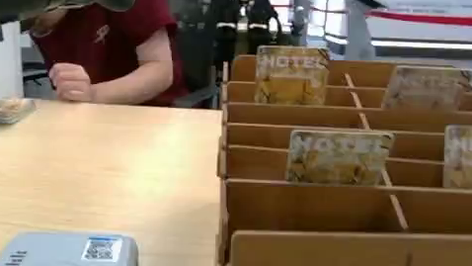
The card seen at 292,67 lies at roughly 12.4 inches from the camera.
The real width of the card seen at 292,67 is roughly 2.1 inches.
